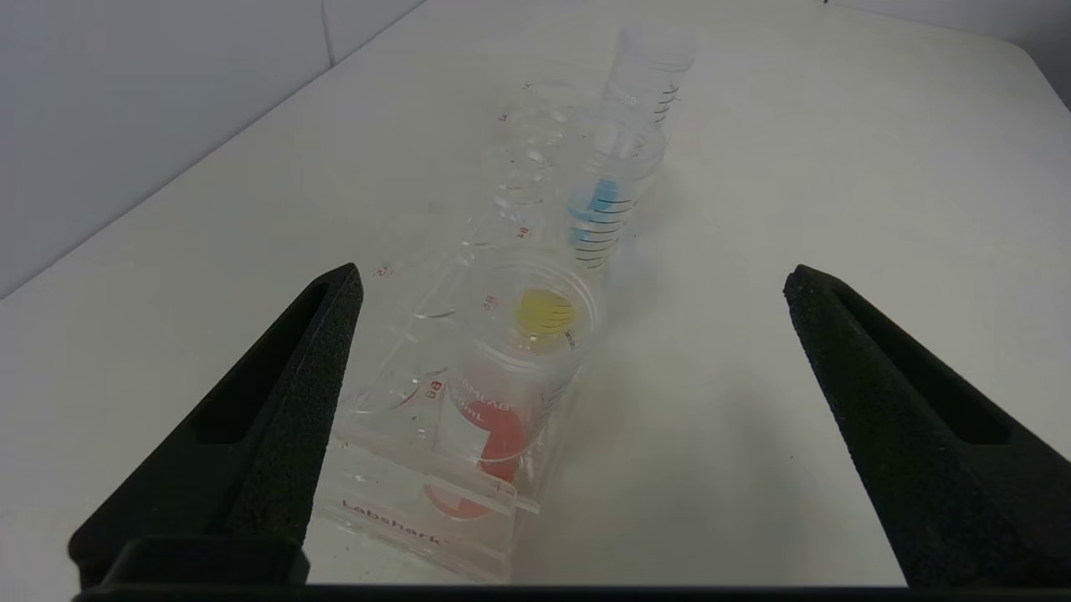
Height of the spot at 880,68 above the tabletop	0.0 centimetres
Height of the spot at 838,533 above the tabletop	0.0 centimetres
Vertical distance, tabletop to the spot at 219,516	14.1 centimetres
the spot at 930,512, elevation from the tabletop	13.8 centimetres
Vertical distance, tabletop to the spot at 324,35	2.3 centimetres
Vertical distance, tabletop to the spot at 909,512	13.3 centimetres
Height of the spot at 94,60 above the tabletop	7.3 centimetres
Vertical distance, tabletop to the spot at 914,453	14.0 centimetres
